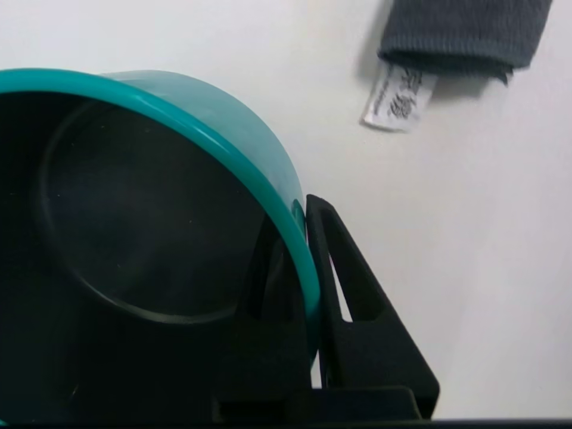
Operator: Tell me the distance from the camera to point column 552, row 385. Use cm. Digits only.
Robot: 21.3
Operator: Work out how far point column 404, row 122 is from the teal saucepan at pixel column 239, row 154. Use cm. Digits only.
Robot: 15.4
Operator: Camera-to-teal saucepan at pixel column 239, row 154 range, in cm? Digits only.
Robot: 5.7
